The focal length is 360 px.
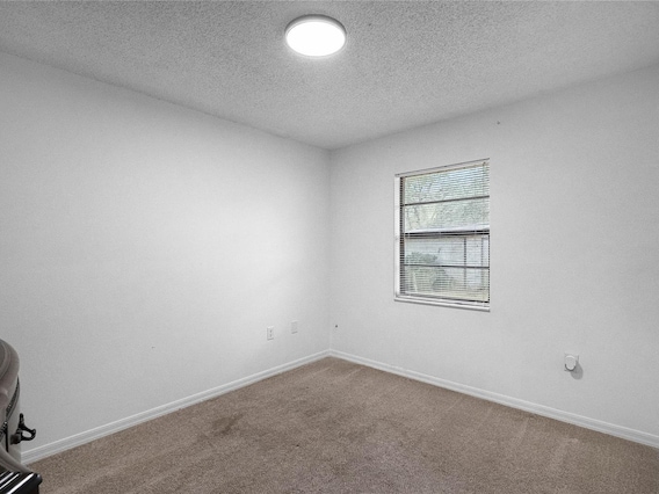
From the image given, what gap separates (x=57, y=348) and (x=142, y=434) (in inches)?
32.2

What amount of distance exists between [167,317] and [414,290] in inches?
91.0

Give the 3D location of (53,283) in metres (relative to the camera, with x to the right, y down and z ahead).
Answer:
(-1.78, 0.24, 2.36)

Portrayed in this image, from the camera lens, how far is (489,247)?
312cm

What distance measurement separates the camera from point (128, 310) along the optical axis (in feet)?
8.86

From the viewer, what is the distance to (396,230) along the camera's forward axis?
149 inches

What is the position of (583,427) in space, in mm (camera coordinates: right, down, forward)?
(1813, 1290, 2580)

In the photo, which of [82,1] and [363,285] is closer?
[82,1]

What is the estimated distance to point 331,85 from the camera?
266cm

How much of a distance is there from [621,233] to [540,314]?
2.60ft

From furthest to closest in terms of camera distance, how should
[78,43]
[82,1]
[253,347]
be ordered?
[253,347]
[78,43]
[82,1]

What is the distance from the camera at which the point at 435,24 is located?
195 cm

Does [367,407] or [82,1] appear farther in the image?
[367,407]

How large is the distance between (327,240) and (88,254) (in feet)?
8.07

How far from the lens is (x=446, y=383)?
131 inches

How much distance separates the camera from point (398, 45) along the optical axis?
2.15 meters

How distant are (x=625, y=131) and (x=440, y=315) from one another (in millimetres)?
1975

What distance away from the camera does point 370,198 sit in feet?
12.9

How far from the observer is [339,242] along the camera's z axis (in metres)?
4.26

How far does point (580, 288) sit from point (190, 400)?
10.4ft

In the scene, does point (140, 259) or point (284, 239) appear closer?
point (140, 259)

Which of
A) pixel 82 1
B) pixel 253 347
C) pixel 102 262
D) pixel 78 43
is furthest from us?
pixel 253 347

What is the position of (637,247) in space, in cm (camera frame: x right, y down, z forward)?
(204, 0, 239)
